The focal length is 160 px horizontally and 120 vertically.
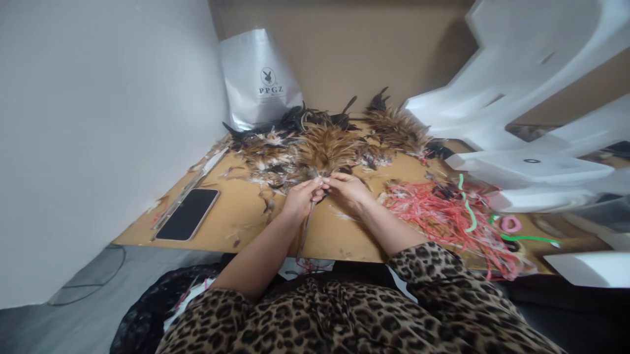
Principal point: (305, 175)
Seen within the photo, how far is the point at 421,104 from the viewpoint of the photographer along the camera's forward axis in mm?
666

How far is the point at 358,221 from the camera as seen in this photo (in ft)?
1.214

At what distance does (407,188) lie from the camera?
429mm

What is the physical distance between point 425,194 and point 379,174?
133mm

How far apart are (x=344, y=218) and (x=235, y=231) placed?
255 millimetres

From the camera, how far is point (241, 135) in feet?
1.880

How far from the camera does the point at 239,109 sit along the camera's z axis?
0.550 metres

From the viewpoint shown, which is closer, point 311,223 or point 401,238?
point 401,238

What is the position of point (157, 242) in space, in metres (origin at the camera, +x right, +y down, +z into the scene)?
(-0.313, 0.189, 0.329)

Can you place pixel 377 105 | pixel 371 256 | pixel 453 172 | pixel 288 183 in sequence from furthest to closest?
pixel 377 105 → pixel 453 172 → pixel 288 183 → pixel 371 256

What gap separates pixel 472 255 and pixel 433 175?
27.5cm

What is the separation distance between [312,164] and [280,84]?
40.3 centimetres

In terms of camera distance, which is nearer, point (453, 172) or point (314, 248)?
point (314, 248)

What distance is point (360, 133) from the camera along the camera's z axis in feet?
2.171

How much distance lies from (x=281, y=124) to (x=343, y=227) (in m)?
0.503

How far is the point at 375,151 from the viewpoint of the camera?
517 mm

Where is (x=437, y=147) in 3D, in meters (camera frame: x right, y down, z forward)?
(0.475, -0.132, 0.558)

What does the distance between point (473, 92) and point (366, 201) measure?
749mm

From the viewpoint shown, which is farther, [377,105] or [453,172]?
[377,105]

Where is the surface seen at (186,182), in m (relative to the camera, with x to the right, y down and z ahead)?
(-0.345, 0.029, 0.452)

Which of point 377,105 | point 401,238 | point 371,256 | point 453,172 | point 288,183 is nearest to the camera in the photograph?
point 401,238

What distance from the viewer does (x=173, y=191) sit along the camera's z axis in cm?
43.3

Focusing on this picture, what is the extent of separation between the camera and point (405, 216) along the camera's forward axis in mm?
373
